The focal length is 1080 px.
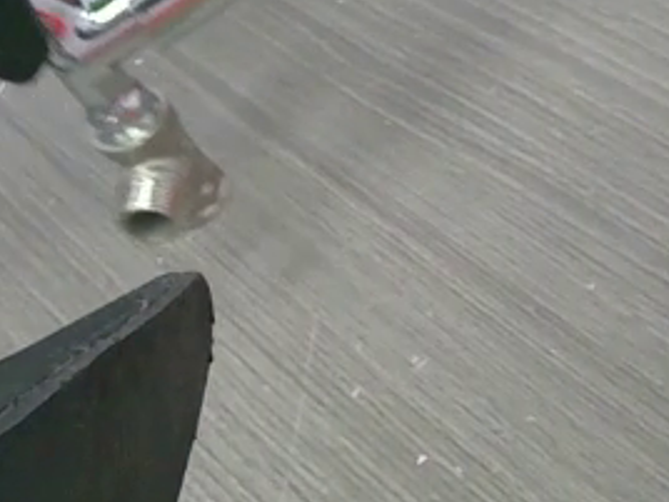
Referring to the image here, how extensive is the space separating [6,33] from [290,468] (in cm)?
16.0

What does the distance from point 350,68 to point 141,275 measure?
0.378 feet

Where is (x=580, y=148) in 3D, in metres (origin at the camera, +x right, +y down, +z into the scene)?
(0.089, -0.037, 0.380)

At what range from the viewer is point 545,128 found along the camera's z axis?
39.0 centimetres

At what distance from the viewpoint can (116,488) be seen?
0.125m

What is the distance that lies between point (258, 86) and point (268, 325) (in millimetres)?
114

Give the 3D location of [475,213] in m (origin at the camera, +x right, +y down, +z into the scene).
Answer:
(0.051, -0.013, 0.383)

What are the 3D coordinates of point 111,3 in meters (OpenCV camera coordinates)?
(-0.060, -0.068, 0.307)

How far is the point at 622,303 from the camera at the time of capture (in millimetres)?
344

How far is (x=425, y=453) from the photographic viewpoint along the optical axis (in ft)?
1.132

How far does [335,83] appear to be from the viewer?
1.448 feet

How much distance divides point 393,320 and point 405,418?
3.7 cm

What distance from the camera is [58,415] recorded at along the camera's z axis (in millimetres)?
110

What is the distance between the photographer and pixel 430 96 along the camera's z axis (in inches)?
16.52

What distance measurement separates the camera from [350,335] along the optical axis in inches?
14.89

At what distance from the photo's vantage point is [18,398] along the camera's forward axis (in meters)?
0.106
